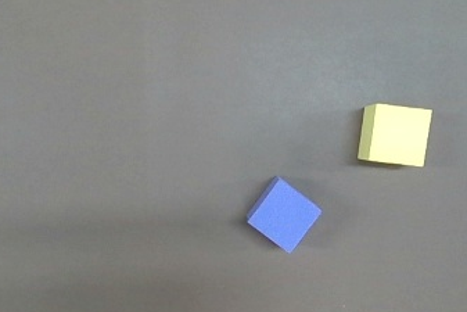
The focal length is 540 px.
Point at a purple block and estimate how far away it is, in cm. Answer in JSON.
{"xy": [284, 212], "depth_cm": 59.1}
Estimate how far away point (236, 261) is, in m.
0.661
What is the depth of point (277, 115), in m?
0.638
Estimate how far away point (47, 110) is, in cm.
64.7
